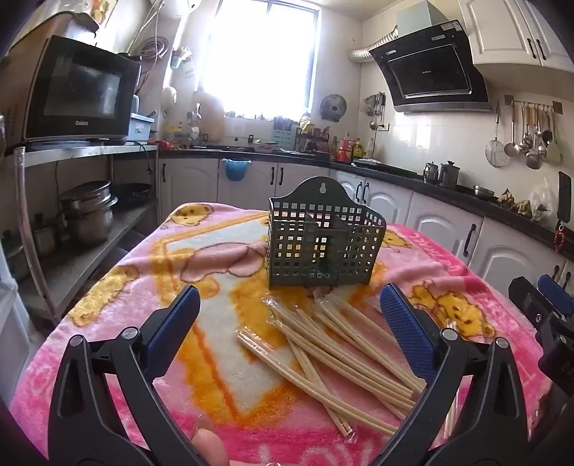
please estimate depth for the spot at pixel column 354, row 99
6.6 feet
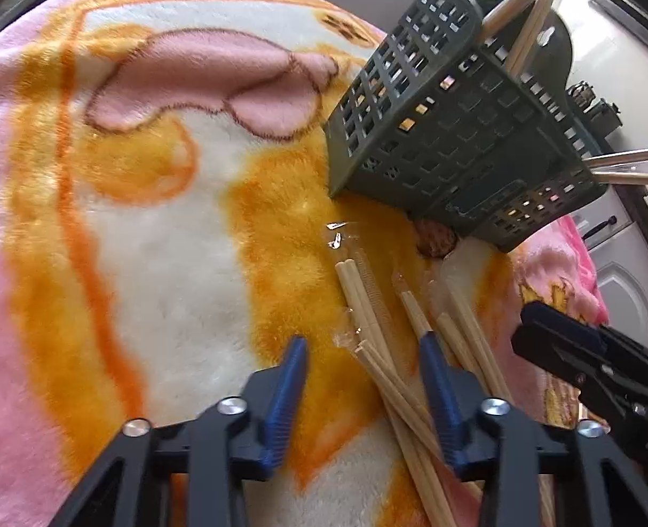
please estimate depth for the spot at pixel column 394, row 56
0.5 feet
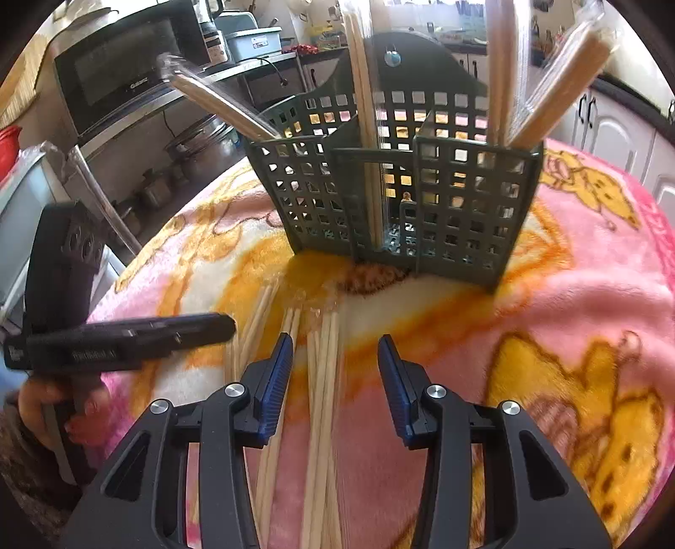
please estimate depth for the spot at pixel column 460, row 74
0.4 feet
